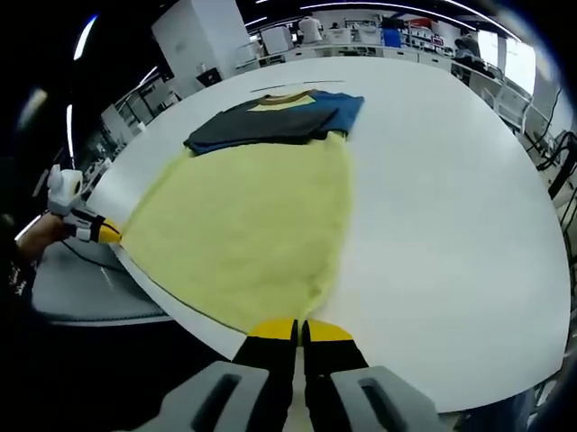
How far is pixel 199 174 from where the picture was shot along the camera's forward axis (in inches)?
9.72

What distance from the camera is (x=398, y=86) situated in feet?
0.982

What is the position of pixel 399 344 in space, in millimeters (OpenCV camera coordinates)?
(66, 73, 93)

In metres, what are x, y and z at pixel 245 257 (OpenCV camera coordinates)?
(-0.043, 0.022, 0.153)

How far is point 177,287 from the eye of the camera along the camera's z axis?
0.154m

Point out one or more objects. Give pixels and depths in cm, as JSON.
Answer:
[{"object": "white table", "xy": [451, 198], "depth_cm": 13.5}]

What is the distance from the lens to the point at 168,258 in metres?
0.176

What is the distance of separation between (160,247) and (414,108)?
0.439 metres

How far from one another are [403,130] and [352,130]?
0.072 metres

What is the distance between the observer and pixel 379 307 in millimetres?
110

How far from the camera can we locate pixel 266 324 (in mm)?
95

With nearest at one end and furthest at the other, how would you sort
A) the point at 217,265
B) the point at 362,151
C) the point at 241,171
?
the point at 217,265 → the point at 362,151 → the point at 241,171

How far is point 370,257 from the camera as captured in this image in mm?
130

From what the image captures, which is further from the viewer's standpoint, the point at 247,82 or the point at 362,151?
the point at 247,82

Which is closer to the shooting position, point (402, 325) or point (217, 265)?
point (402, 325)

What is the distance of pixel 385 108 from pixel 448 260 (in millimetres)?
264

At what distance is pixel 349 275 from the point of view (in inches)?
5.00

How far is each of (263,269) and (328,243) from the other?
0.175ft
